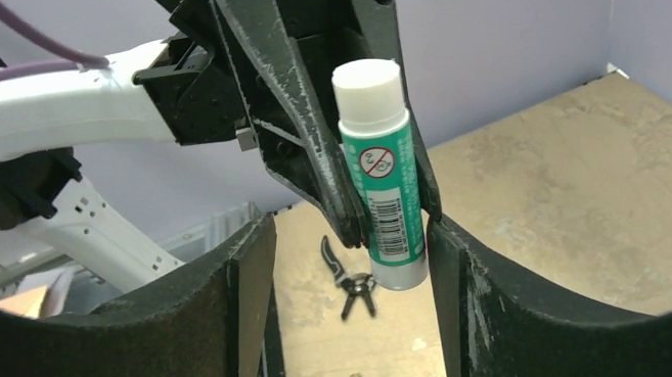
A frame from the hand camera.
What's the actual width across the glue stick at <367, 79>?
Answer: My estimate is 18 millimeters.
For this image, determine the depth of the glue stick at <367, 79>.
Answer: 112 millimeters or so.
